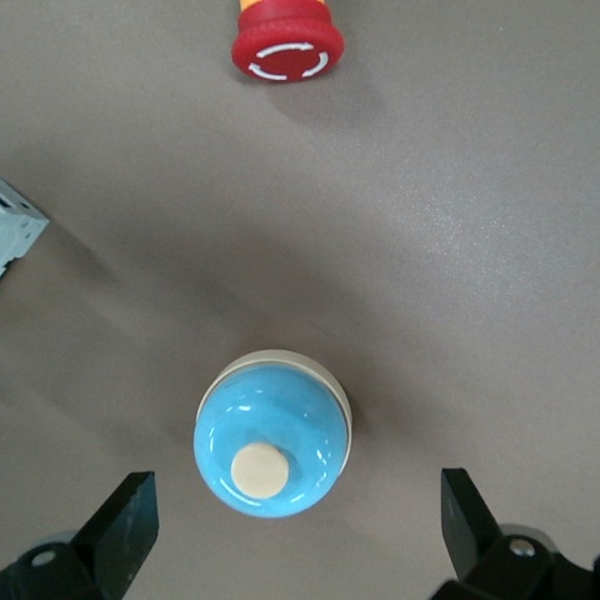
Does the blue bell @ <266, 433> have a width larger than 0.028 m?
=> yes
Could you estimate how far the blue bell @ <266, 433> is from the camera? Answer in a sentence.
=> By my estimate, the blue bell @ <266, 433> is 0.168 m from the camera.
